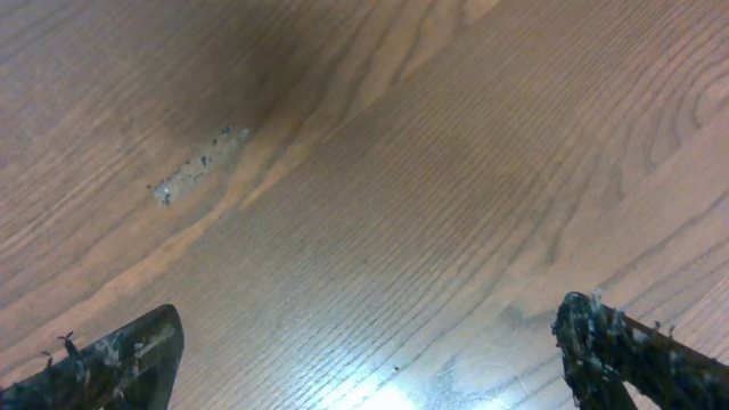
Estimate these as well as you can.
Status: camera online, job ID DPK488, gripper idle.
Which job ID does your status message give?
The job ID is DPK488.
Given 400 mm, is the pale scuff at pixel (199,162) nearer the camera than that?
yep
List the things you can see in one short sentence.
I can see a brown wood-grain surface, a pale speckled mark on it, and two worn black gripper fingers.
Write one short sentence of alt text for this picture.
Two worn black gripper tips reach in over a brown wood-grain surface with a pale mark and bright glare.
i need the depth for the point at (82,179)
Around 263 mm.
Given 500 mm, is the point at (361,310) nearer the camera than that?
yep
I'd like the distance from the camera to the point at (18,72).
Around 266 mm.
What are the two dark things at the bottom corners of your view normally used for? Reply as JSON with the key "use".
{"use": "gripping and holding objects"}
